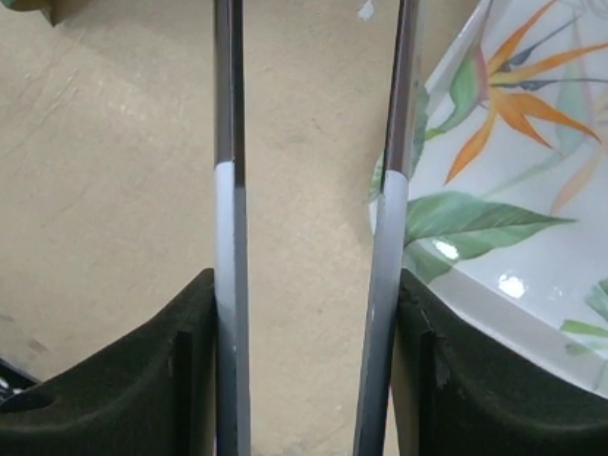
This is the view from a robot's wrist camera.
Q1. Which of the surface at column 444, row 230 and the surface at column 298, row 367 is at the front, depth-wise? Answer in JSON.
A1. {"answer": "surface at column 444, row 230"}

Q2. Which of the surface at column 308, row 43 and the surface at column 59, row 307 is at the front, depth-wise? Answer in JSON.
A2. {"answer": "surface at column 308, row 43"}

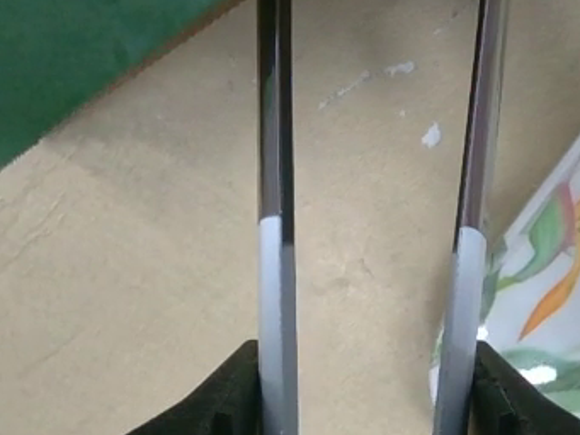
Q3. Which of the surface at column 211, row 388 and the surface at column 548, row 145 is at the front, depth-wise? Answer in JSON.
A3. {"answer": "surface at column 211, row 388"}

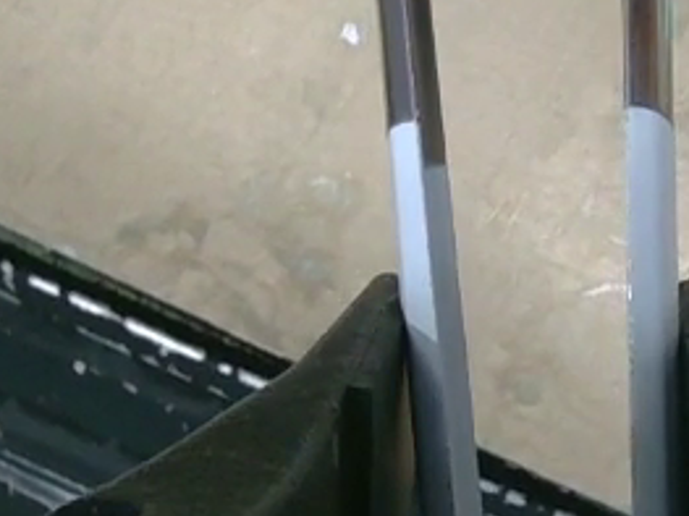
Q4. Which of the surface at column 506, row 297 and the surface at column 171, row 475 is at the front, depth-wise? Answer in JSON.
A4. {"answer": "surface at column 171, row 475"}

